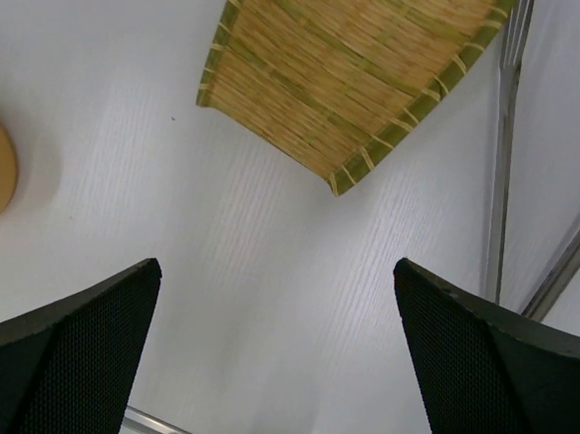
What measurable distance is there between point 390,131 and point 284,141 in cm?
7.3

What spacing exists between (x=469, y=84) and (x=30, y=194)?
1.234 feet

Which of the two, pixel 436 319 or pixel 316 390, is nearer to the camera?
pixel 436 319

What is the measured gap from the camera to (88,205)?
1.107 feet

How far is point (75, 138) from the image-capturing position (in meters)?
0.33

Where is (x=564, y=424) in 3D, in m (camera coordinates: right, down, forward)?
(0.044, 0.033, 0.063)

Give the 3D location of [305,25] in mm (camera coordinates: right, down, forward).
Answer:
(11, -136, 274)

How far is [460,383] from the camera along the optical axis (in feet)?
0.31

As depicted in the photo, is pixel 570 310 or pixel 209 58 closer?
pixel 209 58

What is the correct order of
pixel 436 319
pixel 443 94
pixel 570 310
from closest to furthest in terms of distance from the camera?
pixel 436 319, pixel 443 94, pixel 570 310

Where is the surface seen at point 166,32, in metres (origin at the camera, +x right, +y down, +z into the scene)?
(-0.097, -0.146, 0.302)

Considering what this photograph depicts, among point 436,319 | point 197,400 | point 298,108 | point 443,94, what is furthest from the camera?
point 197,400

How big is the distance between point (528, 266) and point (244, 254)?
0.22m

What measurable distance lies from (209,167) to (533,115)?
24.5cm

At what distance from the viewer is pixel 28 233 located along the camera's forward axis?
1.151 ft

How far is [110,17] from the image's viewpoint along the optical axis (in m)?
0.31

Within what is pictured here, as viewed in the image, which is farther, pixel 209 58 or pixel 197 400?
pixel 197 400

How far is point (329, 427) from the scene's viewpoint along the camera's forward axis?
0.34 metres

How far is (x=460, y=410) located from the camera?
0.313 ft

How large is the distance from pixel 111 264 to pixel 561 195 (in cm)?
36.7

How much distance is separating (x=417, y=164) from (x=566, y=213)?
0.11 meters

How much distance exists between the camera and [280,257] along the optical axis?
0.32 m

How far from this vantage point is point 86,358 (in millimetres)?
93
